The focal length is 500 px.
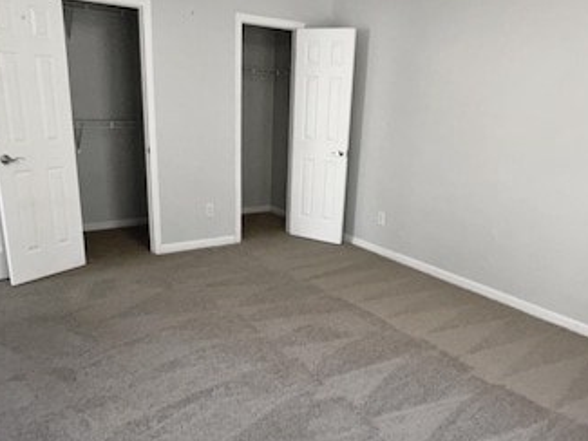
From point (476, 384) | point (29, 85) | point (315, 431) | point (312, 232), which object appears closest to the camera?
point (315, 431)

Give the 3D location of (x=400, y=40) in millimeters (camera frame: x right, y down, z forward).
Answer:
(926, -1516, 4290)

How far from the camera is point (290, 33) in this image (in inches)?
227

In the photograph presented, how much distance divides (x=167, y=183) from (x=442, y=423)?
313 centimetres

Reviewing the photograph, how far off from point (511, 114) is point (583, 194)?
2.53ft

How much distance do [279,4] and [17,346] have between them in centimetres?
353

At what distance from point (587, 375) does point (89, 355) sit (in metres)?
2.79

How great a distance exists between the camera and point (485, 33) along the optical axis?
363cm

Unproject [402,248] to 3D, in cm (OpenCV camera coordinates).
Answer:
(102, 27, 451)

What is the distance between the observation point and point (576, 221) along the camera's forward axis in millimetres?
3183

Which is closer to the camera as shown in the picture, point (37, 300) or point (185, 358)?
point (185, 358)

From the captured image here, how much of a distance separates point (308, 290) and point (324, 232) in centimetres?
136

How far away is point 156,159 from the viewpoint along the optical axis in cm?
435

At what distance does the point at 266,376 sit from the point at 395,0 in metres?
3.36

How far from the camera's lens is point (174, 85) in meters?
4.30

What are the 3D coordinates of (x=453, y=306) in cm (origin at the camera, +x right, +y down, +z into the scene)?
(119, 64, 355)

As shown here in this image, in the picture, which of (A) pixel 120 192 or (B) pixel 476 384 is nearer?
(B) pixel 476 384

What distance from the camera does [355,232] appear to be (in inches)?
197

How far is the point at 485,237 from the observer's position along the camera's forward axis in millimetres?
3767

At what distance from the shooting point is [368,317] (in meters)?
3.32

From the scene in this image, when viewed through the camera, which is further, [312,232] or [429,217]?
[312,232]

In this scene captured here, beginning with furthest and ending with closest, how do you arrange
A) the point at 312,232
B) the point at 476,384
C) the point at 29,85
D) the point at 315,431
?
the point at 312,232, the point at 29,85, the point at 476,384, the point at 315,431

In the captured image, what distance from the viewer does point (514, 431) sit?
2.16 meters
